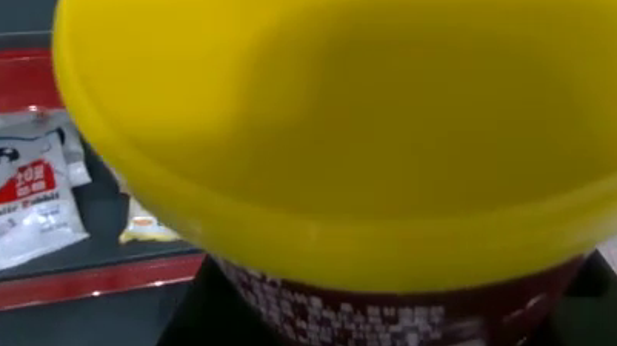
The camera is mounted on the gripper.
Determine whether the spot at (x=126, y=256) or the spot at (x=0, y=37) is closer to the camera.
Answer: The spot at (x=0, y=37).
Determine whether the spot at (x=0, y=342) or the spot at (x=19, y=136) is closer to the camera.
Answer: The spot at (x=19, y=136).
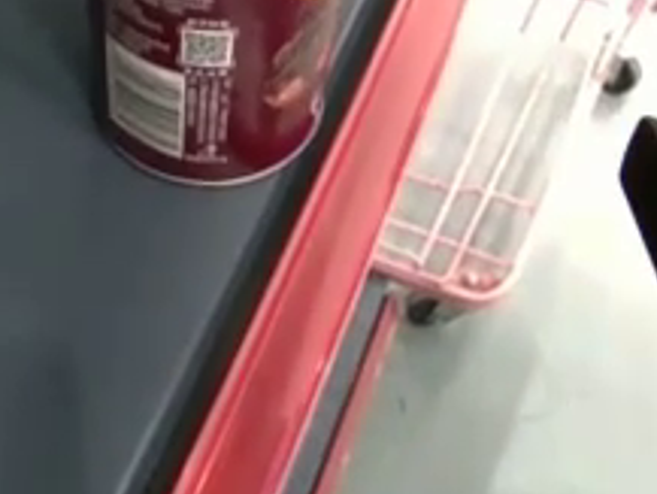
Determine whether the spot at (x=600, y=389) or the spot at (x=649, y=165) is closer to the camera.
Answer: The spot at (x=649, y=165).
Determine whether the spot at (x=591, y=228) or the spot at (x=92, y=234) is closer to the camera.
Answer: The spot at (x=92, y=234).
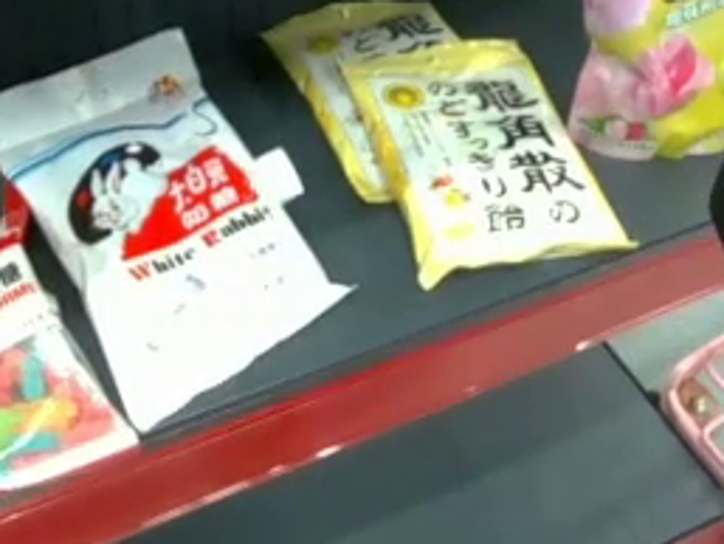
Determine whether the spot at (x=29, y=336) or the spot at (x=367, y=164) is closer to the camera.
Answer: The spot at (x=29, y=336).
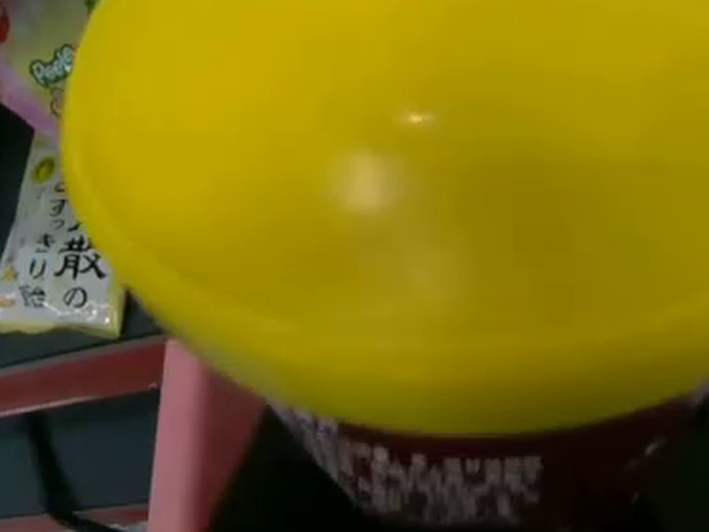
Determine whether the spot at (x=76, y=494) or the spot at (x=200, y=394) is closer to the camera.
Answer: The spot at (x=200, y=394).
